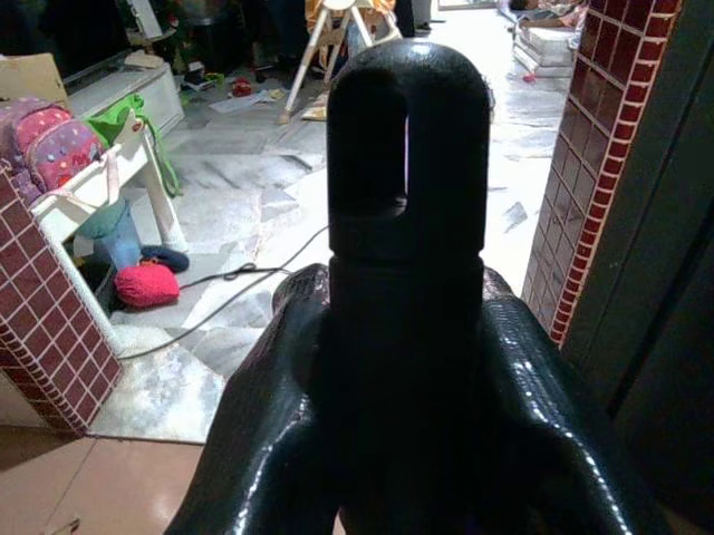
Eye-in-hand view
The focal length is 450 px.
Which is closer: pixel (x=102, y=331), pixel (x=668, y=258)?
pixel (x=668, y=258)
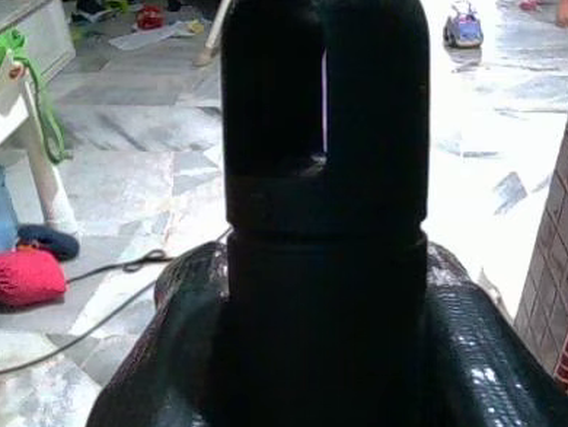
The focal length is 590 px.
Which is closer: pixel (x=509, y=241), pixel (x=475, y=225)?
pixel (x=509, y=241)
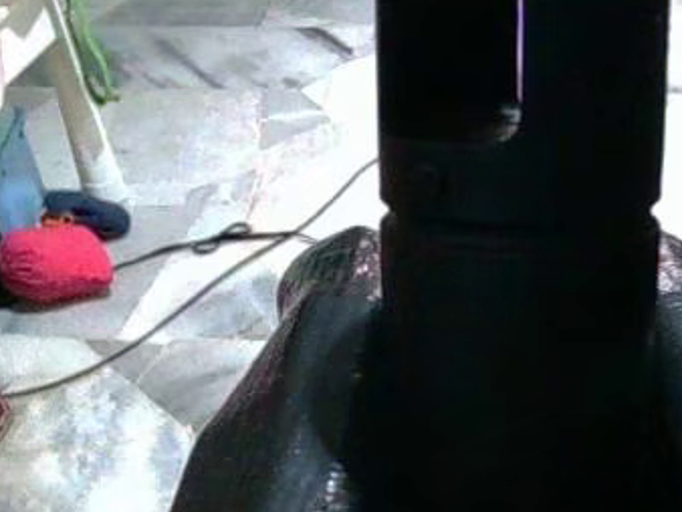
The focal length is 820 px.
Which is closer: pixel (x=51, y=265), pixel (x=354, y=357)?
pixel (x=354, y=357)
